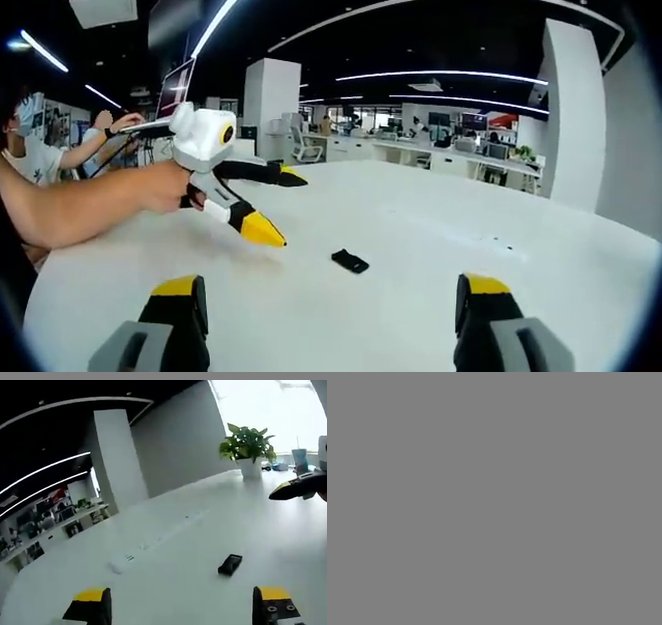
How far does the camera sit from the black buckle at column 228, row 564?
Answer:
0.173 m.
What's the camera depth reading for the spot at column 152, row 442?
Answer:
3.149 m.
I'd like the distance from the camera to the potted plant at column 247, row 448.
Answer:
0.688 m.
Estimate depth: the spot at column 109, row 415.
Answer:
2.362 m.
